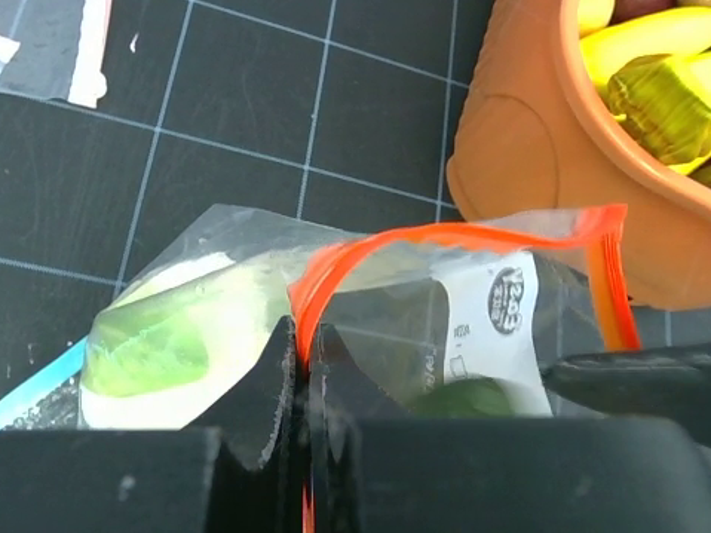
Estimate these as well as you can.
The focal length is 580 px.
(1) Under 80 centimeters from the camera, the spot at (573,189)? Answer yes or no.
Solution: yes
(2) the depth at the spot at (308,210)?
Solution: approximately 40.3 centimeters
(3) What is the distance between the camera and the spot at (3,0)?
Solution: approximately 36.3 centimeters
(4) Identify the one closer to the camera: the spot at (584,149) or the spot at (441,180).
Solution: the spot at (584,149)
(5) Estimate how far the spot at (308,210) lies from the spot at (126,79) in the physical scene.
Solution: approximately 15.0 centimeters
